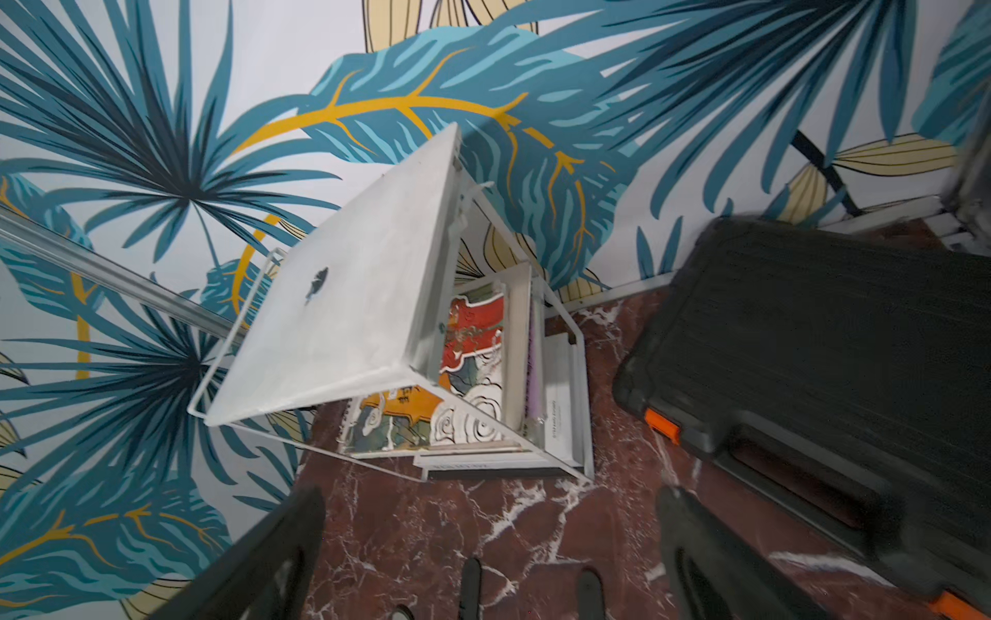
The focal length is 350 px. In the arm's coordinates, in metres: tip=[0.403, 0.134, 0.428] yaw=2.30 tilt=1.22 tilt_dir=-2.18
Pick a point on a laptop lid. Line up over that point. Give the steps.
Laptop lid: pixel (342, 300)
Going straight down, the gripper lands at: (695, 587)
Error right in the image ≈ -0.150 m
Error up in the image ≈ 0.153 m
Image right, in the arm's axes = (cos(yaw), sin(yaw)) = (cos(2.30), sin(2.30)) = (-0.666, 0.746)
Image up, in the arm's axes = (-sin(yaw), cos(yaw)) = (-0.746, -0.666)
Move = error right * image right + error up * image up = -0.150 * (-0.666, 0.746) + 0.153 * (-0.746, -0.666) = (-0.014, -0.214) m
Goal = tip + move = (0.403, 0.134) + (-0.014, -0.214) = (0.389, -0.080) m
Distance to move = sqrt((-0.014)^2 + (-0.214)^2) = 0.214 m
Lined up before moving (within 0.02 m)? 0.214 >= 0.02, so no
